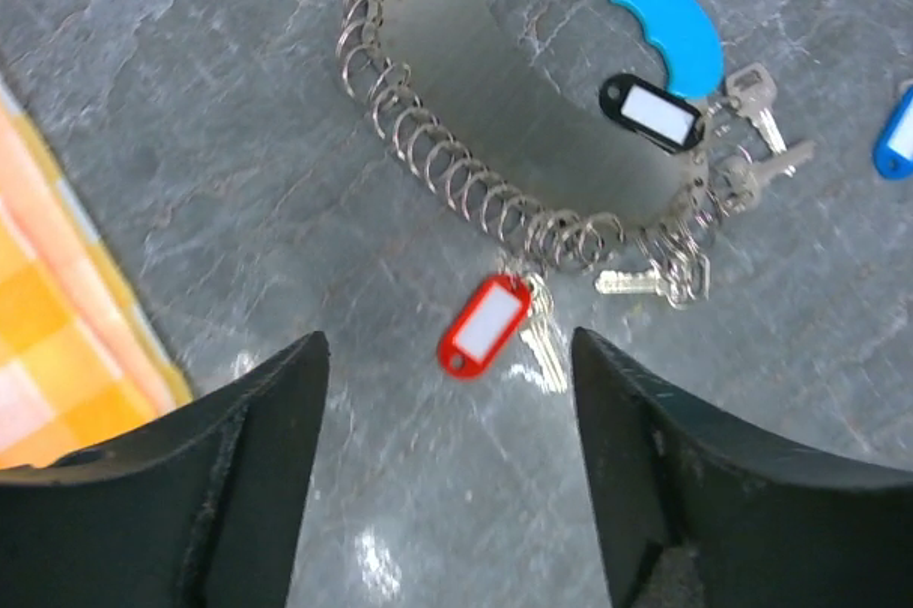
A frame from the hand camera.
**Once the image is turned upside down by a half-turn rotation, is the blue-tagged key located at (903, 143) on the right or left of the red-tagged key located at (498, 307)?
(1) left
(2) right**
1

**After turning the picture upside down, would the red-tagged key located at (498, 307) end up nearer the bottom edge than the blue-tagged key located at (903, 143)?
(1) no
(2) yes**
1

**Which of the red-tagged key located at (498, 307) or the blue-tagged key located at (903, 143) would come nearer the other if slid rightward in the camera's view?
(1) the red-tagged key
(2) the blue-tagged key**
1

